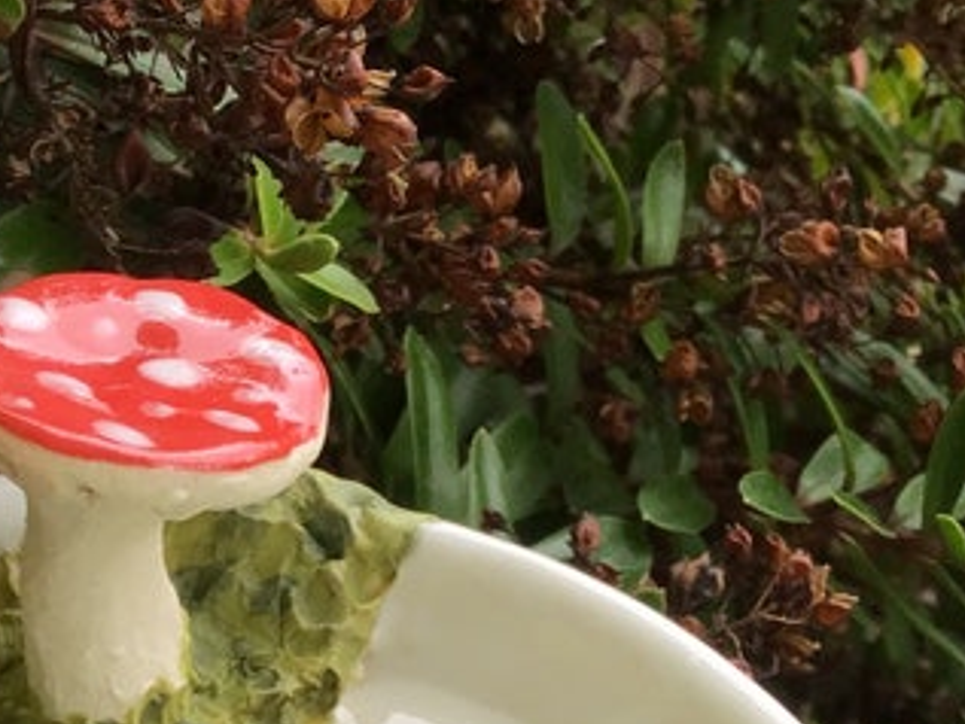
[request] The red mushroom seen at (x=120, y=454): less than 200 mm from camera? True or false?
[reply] False.
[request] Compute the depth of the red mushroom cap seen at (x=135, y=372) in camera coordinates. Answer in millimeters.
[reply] About 297 mm.
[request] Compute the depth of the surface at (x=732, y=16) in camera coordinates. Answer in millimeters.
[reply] About 413 mm.
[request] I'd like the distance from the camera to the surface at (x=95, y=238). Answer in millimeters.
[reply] About 358 mm.
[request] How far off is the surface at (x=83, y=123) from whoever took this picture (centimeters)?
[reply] About 35.1 cm.
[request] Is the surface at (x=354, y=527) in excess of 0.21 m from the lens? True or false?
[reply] True.
